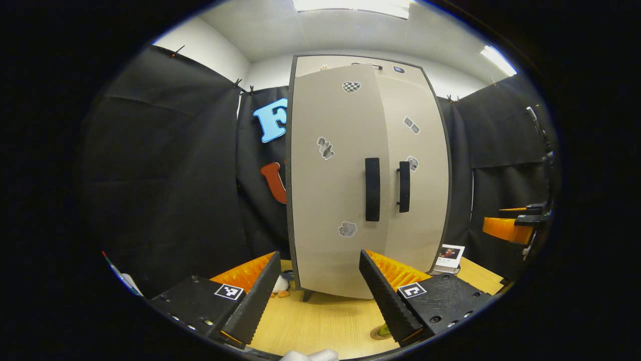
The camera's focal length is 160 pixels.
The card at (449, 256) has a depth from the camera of 50.4 centimeters.
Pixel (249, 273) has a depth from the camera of 9.2 centimeters.
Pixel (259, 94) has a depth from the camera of 93.6 centimeters.
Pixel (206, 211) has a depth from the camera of 67.1 centimeters.
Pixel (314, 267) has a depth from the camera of 42.3 centimeters.
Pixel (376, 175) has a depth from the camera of 36.4 centimeters.
